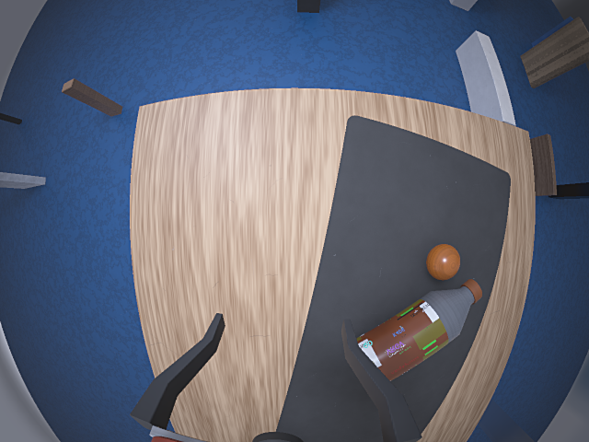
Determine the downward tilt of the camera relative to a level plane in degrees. 88
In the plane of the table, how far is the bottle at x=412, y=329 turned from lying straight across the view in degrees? 30
